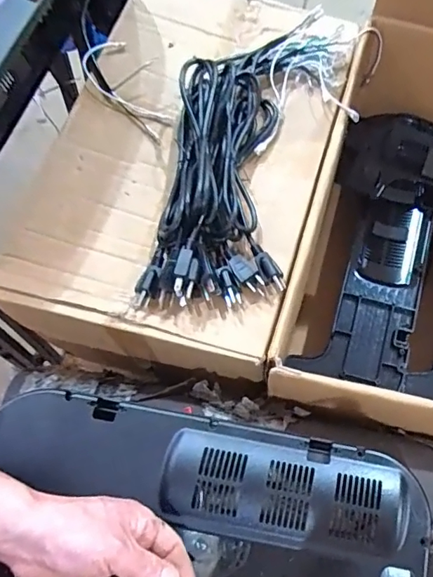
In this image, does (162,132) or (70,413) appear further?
(162,132)

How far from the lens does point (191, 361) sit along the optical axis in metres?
0.596

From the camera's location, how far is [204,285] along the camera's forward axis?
0.561 meters

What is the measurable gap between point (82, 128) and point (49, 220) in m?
0.145

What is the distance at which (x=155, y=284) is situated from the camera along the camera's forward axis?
1.888 feet

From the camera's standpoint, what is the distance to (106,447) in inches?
21.00

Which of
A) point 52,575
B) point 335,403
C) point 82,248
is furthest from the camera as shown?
point 82,248

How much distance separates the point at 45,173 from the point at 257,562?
60.7 cm

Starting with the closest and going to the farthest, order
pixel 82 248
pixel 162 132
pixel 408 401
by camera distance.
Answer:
pixel 408 401 → pixel 82 248 → pixel 162 132

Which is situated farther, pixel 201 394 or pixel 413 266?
pixel 413 266

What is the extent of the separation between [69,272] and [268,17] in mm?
473

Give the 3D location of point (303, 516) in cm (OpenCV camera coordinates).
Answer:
(8.9, 23.3, 45.4)

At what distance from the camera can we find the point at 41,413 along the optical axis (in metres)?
0.551

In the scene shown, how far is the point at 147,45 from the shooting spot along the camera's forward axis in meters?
0.748

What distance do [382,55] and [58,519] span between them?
732 millimetres

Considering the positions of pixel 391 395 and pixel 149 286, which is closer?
pixel 391 395

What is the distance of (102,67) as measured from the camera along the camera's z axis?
2.495 ft

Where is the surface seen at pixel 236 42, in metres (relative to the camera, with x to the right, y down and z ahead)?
(0.038, -0.358, 0.757)

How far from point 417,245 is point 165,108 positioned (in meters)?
0.419

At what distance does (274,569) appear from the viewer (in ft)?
2.168

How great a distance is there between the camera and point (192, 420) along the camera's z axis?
52.3 centimetres

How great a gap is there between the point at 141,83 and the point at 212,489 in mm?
551

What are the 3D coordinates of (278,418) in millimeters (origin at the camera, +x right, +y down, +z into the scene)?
(76, 158, 555)
